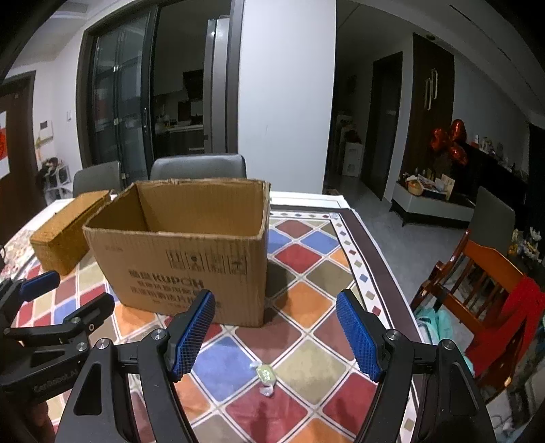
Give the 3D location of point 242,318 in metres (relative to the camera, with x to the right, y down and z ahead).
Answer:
(-0.041, 0.104, 0.246)

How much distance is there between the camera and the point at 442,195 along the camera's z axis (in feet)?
5.769

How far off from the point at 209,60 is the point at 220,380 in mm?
1793

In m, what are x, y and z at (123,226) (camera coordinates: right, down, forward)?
(-0.240, -0.013, 0.269)

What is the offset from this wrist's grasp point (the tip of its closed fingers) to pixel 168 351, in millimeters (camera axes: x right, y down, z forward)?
(-44, 11, -62)

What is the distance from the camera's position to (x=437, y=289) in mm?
446

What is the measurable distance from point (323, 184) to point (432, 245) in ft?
4.587

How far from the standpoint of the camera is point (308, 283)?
0.336 metres

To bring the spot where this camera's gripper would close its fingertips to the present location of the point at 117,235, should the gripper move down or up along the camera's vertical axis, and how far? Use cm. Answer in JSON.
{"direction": "up", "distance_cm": 3.5}

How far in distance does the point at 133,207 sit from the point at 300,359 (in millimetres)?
342

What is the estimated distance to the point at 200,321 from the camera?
0.092 m

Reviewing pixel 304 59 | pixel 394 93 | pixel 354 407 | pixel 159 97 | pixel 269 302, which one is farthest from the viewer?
pixel 159 97

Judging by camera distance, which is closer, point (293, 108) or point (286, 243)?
point (286, 243)

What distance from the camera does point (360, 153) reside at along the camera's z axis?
3.074m

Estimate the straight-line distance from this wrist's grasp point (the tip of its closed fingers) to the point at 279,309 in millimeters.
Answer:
178

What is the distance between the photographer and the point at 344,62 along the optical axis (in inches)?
108.54

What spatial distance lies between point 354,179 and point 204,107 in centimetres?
266.7

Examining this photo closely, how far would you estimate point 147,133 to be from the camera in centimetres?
126.3

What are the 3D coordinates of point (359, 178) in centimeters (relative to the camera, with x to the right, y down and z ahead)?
(142.6, -96.4, 330.1)

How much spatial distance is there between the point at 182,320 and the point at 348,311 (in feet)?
0.268

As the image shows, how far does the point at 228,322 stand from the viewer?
10.05 inches

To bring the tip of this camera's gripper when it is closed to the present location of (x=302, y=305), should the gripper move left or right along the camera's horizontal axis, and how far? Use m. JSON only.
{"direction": "right", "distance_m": 0.040}

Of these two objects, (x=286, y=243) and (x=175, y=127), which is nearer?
(x=286, y=243)

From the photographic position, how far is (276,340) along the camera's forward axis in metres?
0.248

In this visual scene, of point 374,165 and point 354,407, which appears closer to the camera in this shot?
point 354,407

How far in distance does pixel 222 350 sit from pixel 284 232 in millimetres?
293

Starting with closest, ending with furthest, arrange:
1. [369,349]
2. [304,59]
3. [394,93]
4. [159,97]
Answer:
1. [369,349]
2. [304,59]
3. [394,93]
4. [159,97]
